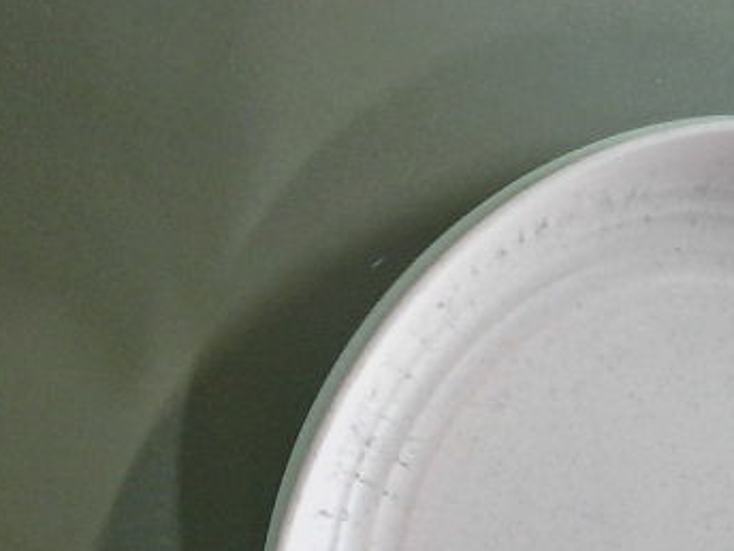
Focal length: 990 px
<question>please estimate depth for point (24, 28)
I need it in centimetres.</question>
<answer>It's about 20.5 cm away.</answer>
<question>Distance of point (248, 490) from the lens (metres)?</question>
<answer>Depth: 0.232 m.</answer>
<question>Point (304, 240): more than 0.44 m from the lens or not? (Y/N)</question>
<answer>N</answer>
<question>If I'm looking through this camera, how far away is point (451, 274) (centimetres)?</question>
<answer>That's 21.4 cm.</answer>
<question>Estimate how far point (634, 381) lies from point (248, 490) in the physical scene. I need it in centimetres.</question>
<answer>9.8 cm or so.</answer>
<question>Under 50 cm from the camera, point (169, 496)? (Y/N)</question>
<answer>Y</answer>
